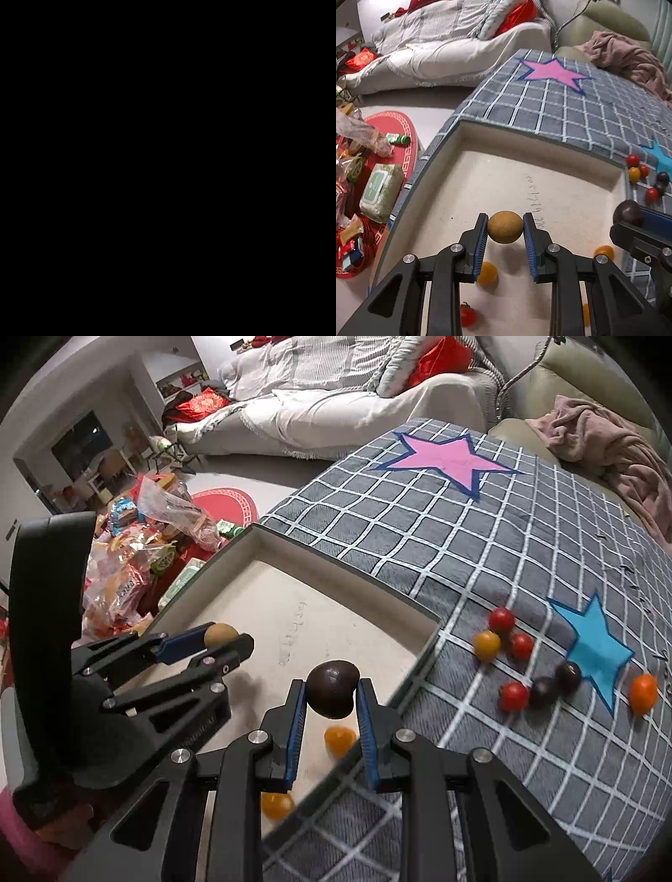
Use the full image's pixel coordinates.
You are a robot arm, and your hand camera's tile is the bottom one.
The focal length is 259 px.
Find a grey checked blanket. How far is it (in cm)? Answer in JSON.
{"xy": [421, 538], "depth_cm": 23.7}
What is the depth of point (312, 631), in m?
0.208
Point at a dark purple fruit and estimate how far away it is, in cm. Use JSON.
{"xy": [333, 690], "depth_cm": 11.1}
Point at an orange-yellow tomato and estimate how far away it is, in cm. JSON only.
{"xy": [338, 739], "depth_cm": 15.2}
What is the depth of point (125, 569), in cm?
47.4
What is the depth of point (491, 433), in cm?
49.1
